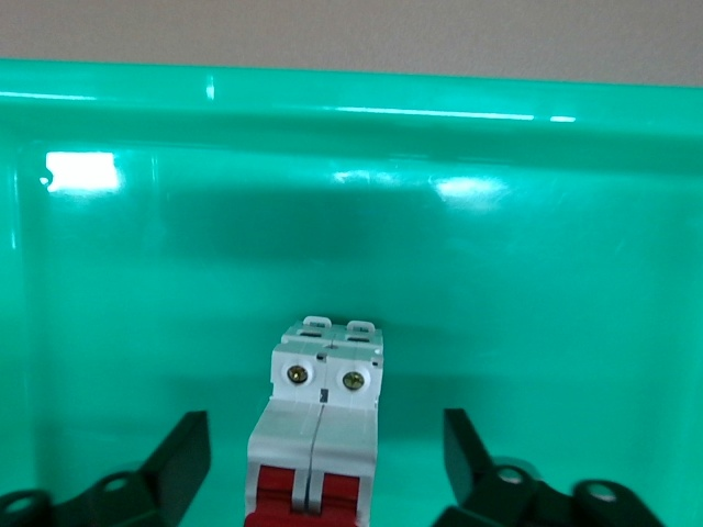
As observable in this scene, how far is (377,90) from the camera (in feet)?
0.435

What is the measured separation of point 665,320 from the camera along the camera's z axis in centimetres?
16.6

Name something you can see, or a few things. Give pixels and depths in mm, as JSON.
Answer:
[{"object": "breaker", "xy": [319, 439], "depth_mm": 120}]

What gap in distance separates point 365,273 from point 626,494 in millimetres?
107

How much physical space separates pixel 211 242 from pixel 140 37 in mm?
83

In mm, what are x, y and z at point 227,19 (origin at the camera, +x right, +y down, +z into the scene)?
(-48, -93, 159)

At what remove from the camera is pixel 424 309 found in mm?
172

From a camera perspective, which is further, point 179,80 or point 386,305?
point 386,305

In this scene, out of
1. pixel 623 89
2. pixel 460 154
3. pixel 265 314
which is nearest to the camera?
pixel 623 89

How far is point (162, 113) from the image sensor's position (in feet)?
0.474

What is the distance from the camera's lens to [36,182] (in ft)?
0.567

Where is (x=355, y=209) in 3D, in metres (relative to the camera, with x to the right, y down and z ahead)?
(0.000, -0.022, 0.167)

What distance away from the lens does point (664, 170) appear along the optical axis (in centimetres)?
15.4

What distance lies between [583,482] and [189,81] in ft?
0.522

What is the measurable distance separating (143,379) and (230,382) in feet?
0.128

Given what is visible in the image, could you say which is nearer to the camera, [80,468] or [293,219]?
[293,219]

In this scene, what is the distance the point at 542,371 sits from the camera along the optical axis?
0.173m

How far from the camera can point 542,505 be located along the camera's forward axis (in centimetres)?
10.0
